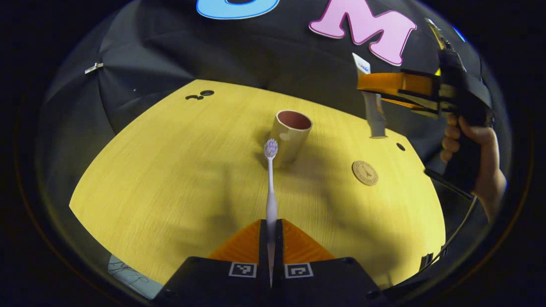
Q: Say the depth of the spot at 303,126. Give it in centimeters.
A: 32.3 cm.
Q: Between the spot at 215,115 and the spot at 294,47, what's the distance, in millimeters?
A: 358 mm.
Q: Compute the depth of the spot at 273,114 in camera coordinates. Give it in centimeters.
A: 47.8 cm.
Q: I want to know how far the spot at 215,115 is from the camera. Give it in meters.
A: 0.419 m.
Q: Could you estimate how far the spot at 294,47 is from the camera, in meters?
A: 0.406 m.
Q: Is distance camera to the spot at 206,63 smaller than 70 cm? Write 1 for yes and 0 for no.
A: 1
